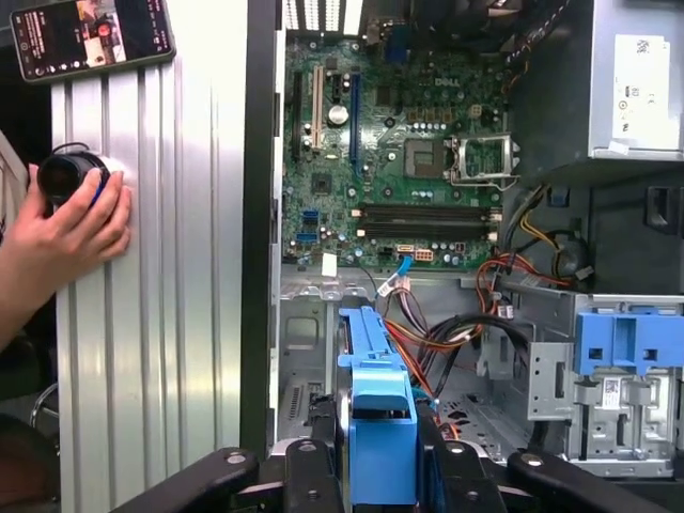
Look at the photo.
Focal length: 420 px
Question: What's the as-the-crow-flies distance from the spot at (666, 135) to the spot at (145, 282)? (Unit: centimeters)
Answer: Roughly 51.0 centimeters.

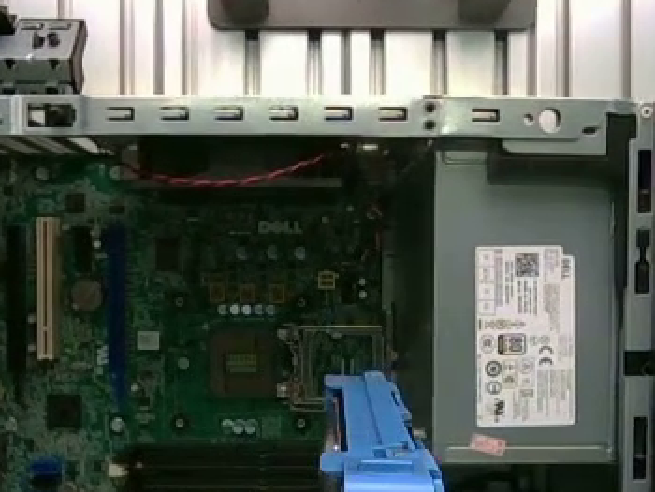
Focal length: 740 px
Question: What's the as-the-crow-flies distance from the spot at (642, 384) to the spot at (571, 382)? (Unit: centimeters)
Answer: Roughly 2.9 centimeters.

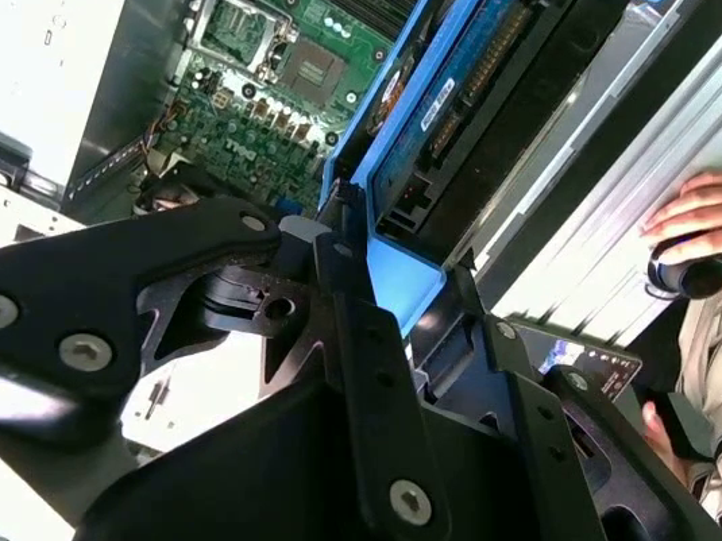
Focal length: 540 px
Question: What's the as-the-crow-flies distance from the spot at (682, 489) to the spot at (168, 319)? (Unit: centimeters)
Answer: Roughly 10.0 centimeters.

